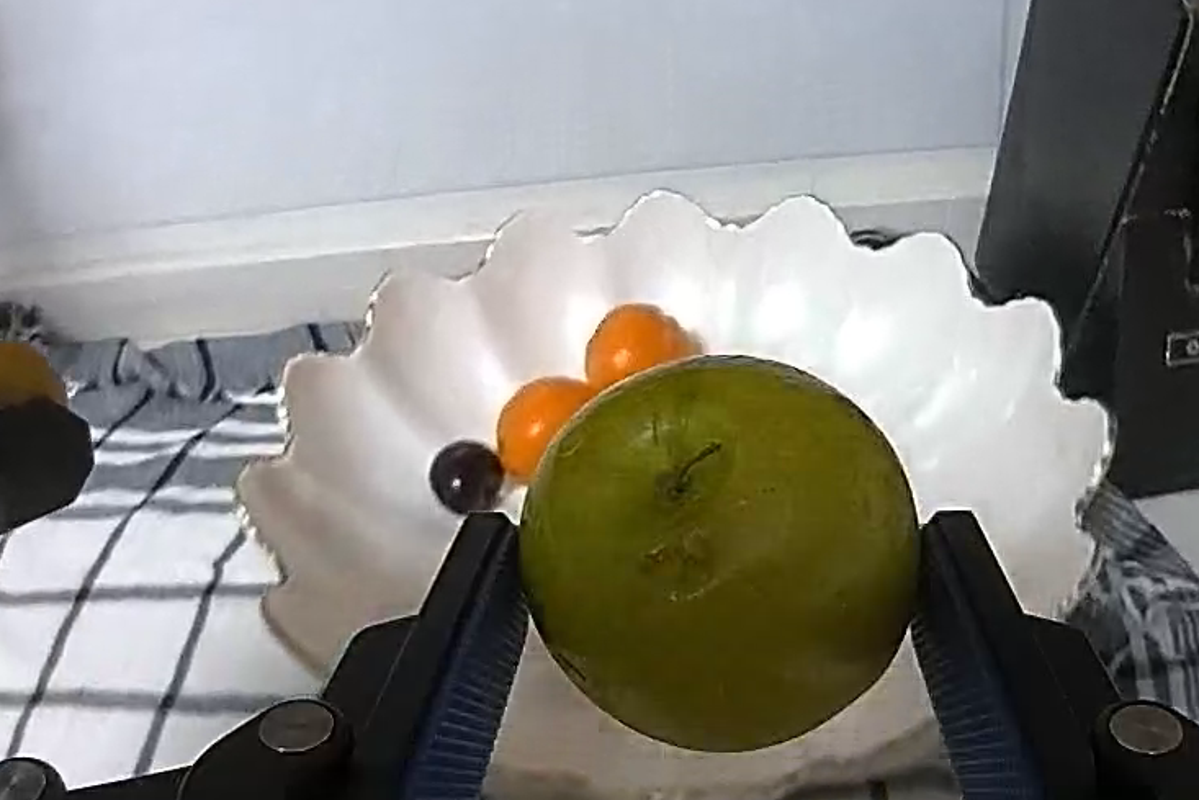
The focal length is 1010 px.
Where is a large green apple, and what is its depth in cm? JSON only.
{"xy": [717, 521], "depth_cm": 10.2}
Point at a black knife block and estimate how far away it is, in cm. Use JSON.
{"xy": [1108, 180], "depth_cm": 31.4}
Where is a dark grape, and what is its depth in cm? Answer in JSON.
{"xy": [462, 476], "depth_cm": 35.7}
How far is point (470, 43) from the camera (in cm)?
44.6
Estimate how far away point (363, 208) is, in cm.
48.4
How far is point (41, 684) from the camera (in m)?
0.294
